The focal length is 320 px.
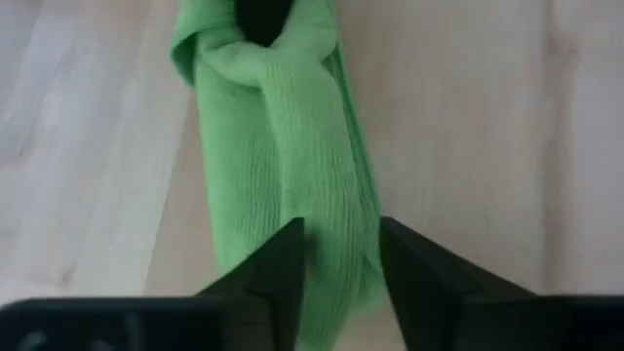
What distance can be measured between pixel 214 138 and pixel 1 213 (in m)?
0.173

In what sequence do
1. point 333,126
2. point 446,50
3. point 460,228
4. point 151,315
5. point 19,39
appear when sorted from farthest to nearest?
point 19,39 → point 446,50 → point 460,228 → point 333,126 → point 151,315

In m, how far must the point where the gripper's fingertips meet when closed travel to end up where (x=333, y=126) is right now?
0.040

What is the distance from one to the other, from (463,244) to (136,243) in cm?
17.0

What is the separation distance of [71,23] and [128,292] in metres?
0.198

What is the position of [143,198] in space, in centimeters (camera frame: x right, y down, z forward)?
(-9.8, 1.1, 18.0)

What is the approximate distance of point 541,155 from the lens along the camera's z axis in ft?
0.466

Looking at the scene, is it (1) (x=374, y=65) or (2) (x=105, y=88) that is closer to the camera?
(1) (x=374, y=65)

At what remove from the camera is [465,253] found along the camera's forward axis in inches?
5.49

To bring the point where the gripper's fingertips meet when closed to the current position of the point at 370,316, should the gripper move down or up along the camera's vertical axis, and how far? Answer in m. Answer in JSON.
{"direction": "down", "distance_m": 0.043}

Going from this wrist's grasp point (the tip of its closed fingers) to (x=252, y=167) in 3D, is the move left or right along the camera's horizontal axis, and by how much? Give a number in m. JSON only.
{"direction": "left", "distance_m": 0.036}

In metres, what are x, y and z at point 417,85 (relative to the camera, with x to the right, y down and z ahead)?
(0.053, -0.048, 0.162)

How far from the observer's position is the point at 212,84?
0.141 meters

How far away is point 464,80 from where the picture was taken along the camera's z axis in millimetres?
158

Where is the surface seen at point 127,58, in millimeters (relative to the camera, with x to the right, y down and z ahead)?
(-124, -80, 208)

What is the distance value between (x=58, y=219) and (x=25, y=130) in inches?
2.92

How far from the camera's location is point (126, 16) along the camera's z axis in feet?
0.711

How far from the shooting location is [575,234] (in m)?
0.132

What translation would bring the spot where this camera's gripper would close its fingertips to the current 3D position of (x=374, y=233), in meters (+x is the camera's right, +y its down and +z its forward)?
(0.013, 0.002, 0.014)

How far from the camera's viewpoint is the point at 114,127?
0.644ft

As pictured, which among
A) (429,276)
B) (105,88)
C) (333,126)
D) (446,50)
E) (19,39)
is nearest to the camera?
(429,276)

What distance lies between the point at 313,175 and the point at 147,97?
0.143m

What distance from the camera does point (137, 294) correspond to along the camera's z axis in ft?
0.549

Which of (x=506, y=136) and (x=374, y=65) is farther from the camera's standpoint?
(x=374, y=65)

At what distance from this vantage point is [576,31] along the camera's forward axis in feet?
0.498

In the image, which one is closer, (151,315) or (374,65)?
(151,315)

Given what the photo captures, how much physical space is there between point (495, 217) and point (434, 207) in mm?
26
